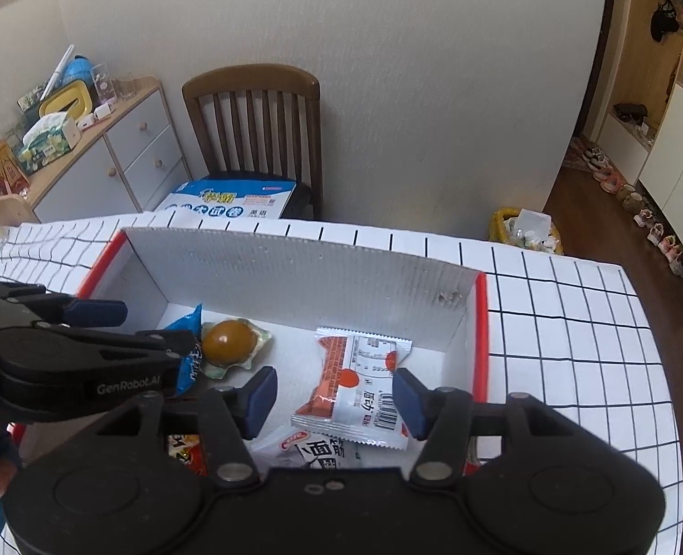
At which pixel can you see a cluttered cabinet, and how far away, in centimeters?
(94,136), 59.3 centimeters

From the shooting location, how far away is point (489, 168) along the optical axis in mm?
964

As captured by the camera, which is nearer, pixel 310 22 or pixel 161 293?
pixel 161 293

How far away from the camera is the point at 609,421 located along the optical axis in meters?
0.215

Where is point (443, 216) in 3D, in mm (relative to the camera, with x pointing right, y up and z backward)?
(359, 217, -1140)

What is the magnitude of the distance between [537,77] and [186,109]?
3.394 feet

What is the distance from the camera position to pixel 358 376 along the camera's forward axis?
0.724 ft

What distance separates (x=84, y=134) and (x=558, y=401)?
103.6cm

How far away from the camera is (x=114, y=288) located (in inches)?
8.89

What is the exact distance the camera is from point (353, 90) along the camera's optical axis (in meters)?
0.827

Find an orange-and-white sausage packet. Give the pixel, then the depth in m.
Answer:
[357, 390], 0.209 m

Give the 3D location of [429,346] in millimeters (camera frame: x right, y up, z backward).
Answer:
(72, -56, -267)

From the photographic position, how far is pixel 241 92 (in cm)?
83.5

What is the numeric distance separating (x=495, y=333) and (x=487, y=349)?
13.4 centimetres

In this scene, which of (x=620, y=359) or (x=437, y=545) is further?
(x=620, y=359)

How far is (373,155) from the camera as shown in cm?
98.9

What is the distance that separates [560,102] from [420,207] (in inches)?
23.77

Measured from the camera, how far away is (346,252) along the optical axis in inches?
8.26
